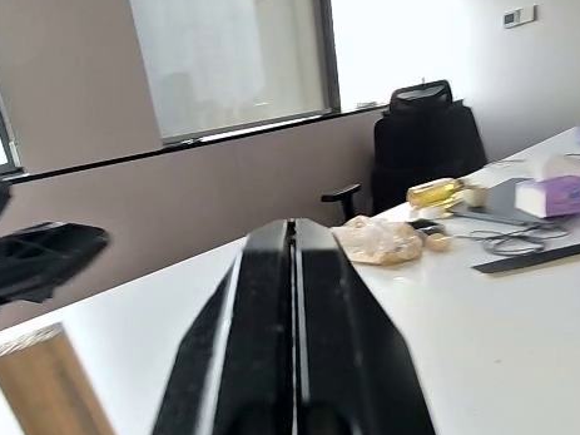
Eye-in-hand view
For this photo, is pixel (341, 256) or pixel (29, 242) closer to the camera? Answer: pixel (341, 256)
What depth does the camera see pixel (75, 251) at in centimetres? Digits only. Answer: 22.3
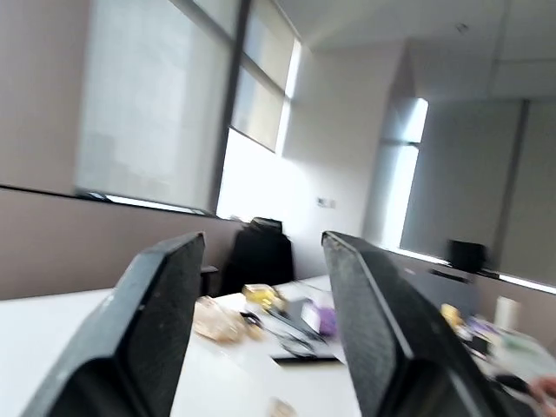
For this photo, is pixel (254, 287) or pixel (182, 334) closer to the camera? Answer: pixel (182, 334)
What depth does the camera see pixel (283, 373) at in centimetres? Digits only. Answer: 63.5
